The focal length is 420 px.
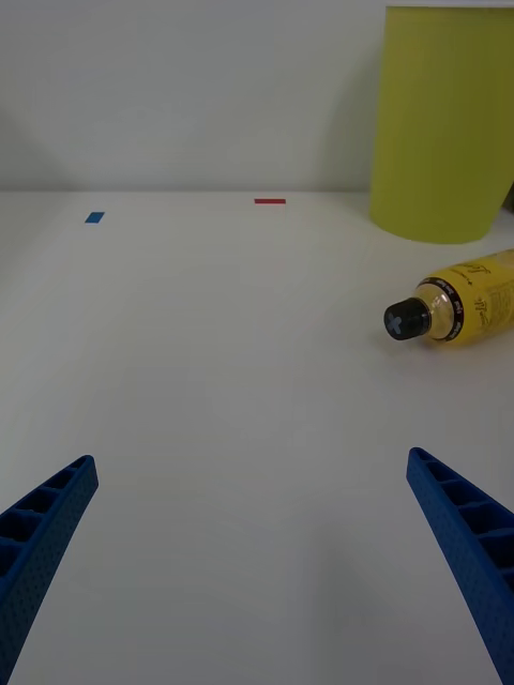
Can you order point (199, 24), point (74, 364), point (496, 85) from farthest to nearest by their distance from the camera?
point (199, 24)
point (496, 85)
point (74, 364)

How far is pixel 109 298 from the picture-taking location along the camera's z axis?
0.418 meters

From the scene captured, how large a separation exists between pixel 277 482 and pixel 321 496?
2.8cm

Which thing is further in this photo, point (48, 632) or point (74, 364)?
point (74, 364)

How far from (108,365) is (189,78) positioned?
16.98 inches

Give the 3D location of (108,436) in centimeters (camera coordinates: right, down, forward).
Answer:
(-10.0, 6.2, 28.6)

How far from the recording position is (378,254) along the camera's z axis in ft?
1.612

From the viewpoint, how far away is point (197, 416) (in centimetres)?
29.9

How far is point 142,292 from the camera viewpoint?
0.425m

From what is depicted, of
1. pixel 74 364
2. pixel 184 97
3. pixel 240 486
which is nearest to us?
pixel 240 486

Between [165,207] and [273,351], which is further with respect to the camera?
[165,207]

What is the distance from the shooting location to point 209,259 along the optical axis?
0.478 meters

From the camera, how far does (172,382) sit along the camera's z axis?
1.069 feet

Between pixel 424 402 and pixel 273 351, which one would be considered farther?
pixel 273 351

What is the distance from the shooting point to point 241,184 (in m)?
0.643

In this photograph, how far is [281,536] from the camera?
23.1 centimetres

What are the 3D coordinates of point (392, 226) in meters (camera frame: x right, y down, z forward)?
(0.173, -0.149, 0.529)

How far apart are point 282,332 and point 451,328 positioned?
13.8cm

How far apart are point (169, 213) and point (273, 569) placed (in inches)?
19.14

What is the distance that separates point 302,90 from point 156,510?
558mm

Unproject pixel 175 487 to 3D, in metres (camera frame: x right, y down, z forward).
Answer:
(-0.049, 0.087, 0.255)

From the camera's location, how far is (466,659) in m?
0.187

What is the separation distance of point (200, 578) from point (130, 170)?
1.934ft
